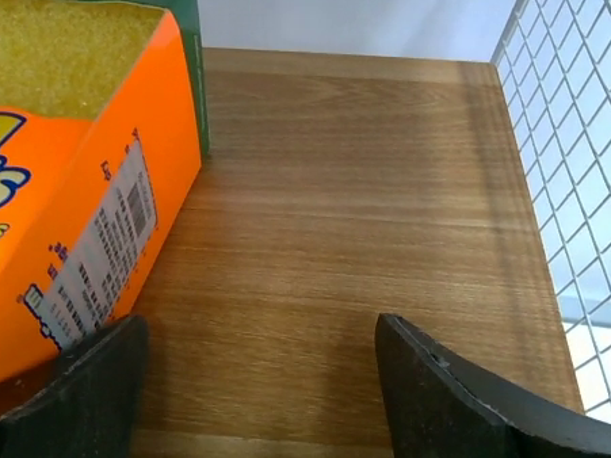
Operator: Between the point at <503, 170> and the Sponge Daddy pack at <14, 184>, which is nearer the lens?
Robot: the Sponge Daddy pack at <14, 184>
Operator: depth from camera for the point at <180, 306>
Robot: roughly 153 millimeters
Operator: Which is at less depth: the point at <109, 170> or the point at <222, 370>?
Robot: the point at <109, 170>
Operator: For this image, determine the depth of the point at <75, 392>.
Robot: roughly 92 millimeters
